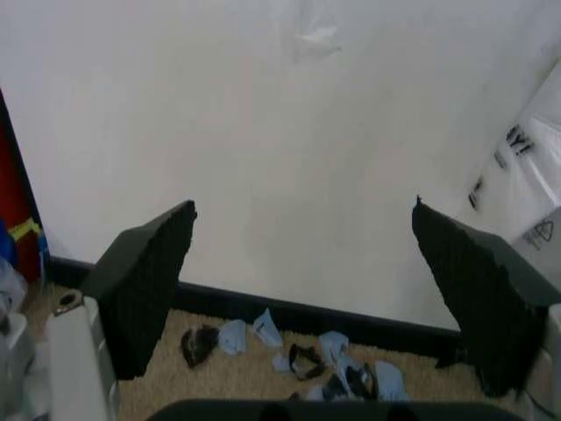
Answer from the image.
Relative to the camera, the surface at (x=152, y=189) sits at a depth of 44.6 cm.
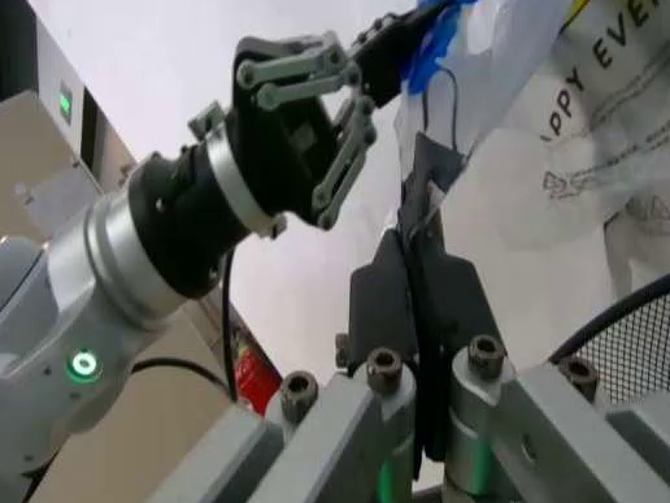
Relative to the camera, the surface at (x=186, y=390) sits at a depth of 217.1 cm.
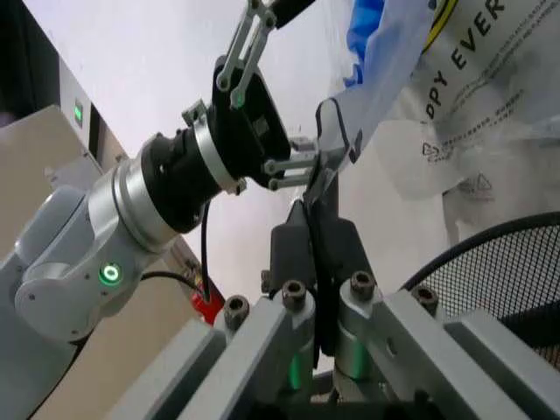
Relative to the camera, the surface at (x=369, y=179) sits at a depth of 49.5 cm.
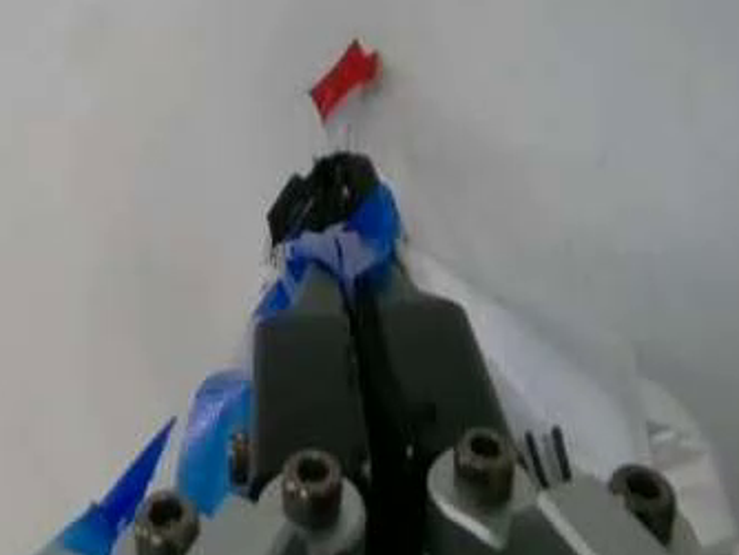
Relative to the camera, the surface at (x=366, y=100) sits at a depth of 52.9 cm.
